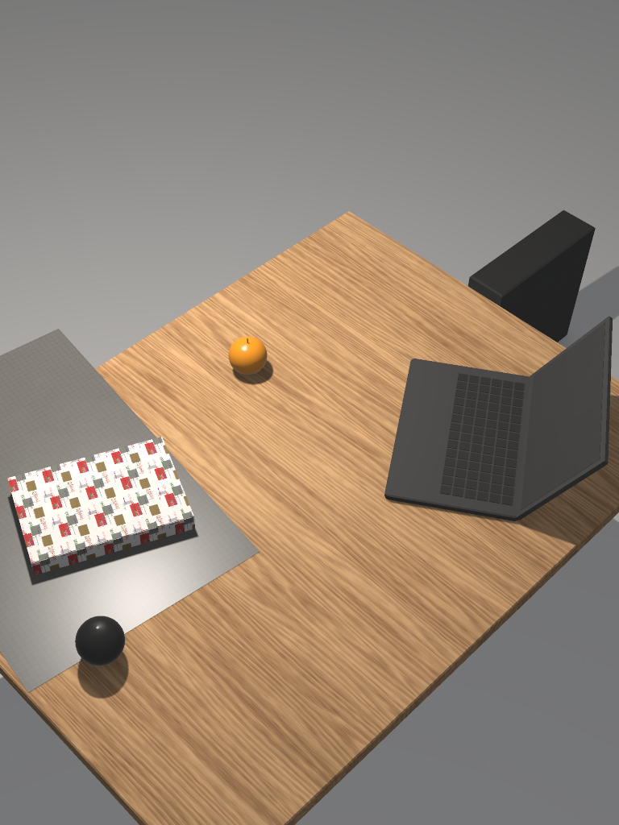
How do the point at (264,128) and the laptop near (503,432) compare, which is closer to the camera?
The laptop near (503,432)
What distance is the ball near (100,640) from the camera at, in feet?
5.1 ft
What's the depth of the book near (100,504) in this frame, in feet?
5.7 ft
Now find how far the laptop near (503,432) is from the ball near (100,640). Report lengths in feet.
2.4 ft
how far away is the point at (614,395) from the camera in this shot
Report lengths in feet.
6.4 ft
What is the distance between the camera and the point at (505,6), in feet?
15.0 ft
